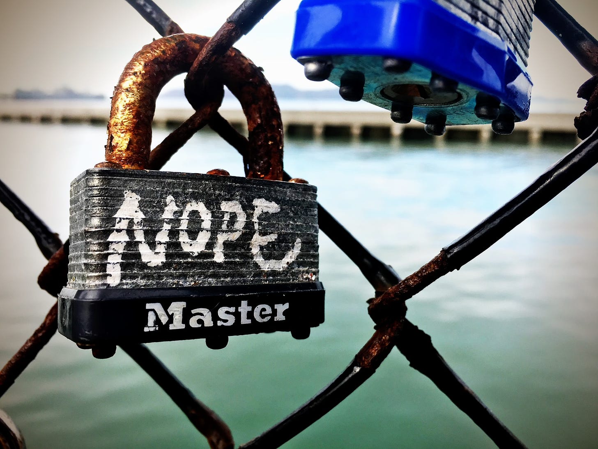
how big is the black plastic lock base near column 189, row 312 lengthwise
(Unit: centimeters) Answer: 4.6 centimeters
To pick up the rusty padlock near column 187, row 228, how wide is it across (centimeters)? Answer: 4.4 centimeters
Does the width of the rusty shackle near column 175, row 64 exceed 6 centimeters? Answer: no
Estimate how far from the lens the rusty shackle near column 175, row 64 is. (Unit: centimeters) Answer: 16.5 centimeters
